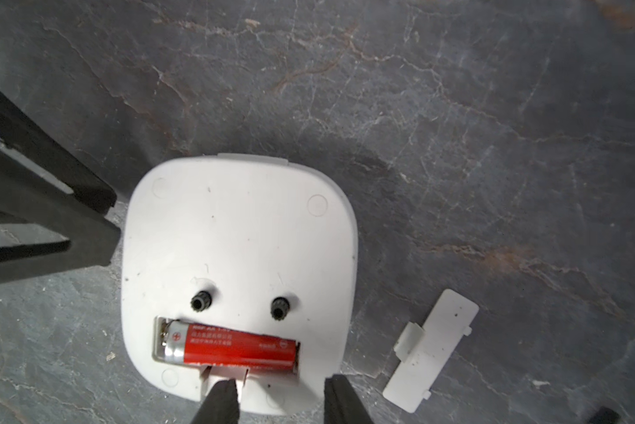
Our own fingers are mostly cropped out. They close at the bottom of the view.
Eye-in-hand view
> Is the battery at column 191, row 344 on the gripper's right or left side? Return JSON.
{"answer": "left"}
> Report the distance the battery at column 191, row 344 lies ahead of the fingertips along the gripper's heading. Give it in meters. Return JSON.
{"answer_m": 0.022}
